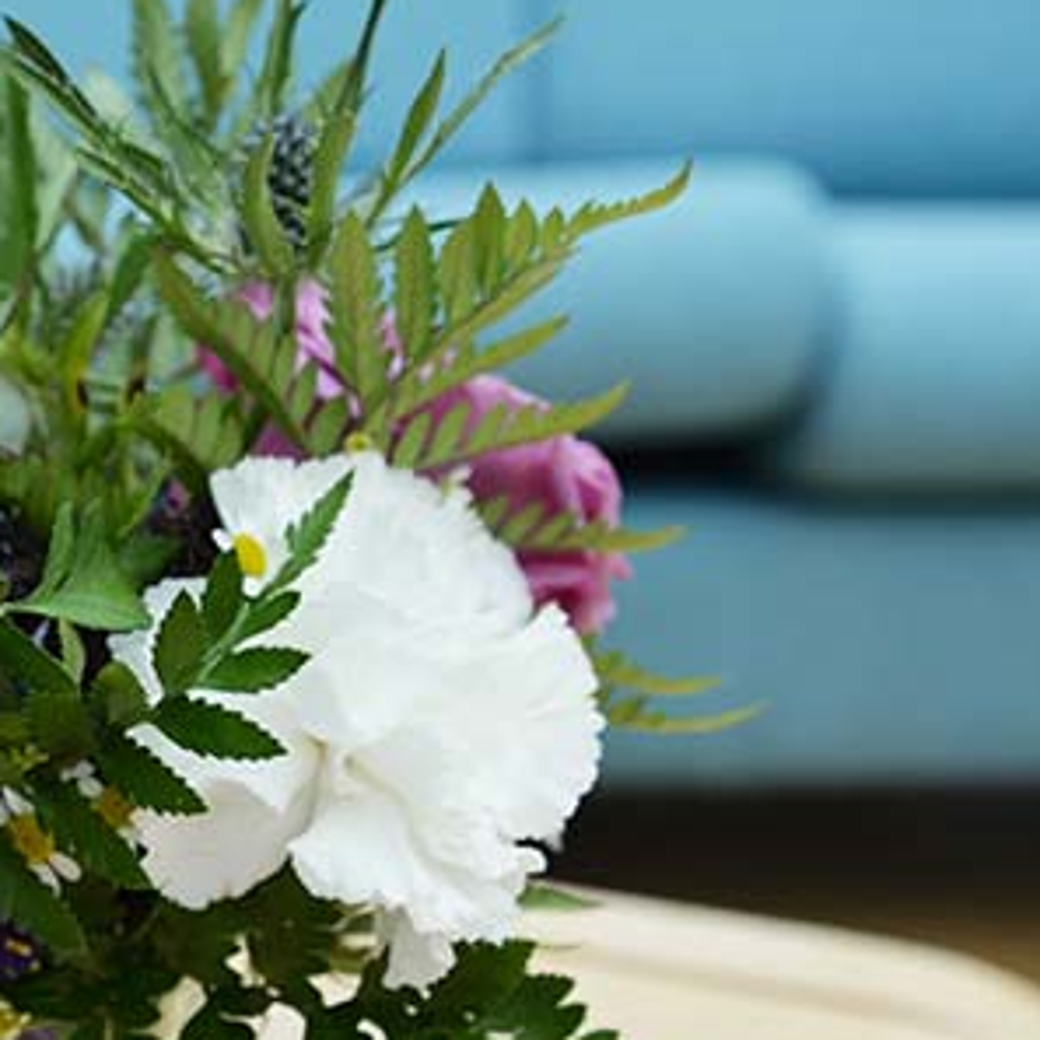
[INFO] true length of the dark seed pod at pixel <288, 169>: 2.1 cm.
[INFO] gripper opening for the dark seed pod at pixel <288, 169>: 1.2 cm.
[INFO] 3D dist the white carnation at pixel <386, 716> to the dark seed pod at pixel <288, 169>: 10.3 cm.
[INFO] the white carnation at pixel <386, 716> measured width: 7.8 cm.
